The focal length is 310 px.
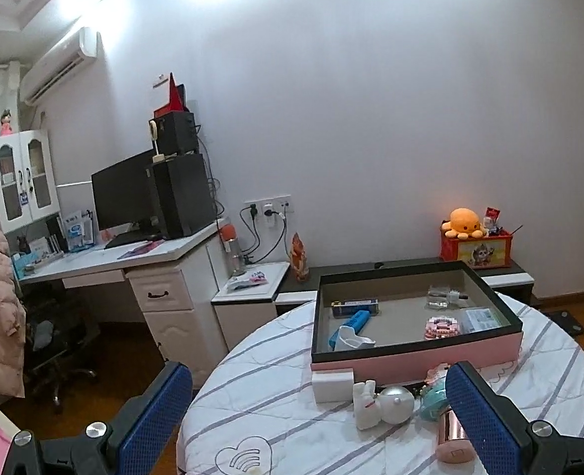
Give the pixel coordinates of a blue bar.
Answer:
(354, 320)

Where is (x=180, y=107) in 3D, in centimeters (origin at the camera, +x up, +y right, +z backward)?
(62.8, -53.3, -130.8)

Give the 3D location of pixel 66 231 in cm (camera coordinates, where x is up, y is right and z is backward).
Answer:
(10.7, -170.5, -186.3)

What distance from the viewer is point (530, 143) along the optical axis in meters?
1.17

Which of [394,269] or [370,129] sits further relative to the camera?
[370,129]

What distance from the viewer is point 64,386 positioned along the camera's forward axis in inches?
56.63

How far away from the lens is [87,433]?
0.06 metres

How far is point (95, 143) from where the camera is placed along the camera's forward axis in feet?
5.50

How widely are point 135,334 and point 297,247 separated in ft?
4.92

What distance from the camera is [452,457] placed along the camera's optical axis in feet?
0.65

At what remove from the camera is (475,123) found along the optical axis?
122.8 cm

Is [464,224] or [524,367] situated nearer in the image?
[524,367]

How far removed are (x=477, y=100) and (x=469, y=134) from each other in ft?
0.62

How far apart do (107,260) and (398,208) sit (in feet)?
4.66

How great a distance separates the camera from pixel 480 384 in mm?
76

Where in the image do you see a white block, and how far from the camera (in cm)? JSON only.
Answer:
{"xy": [333, 385], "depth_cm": 31.6}

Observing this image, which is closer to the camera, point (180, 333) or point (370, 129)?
point (180, 333)

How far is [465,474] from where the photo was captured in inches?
7.12

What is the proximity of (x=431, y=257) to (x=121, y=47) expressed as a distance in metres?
2.25
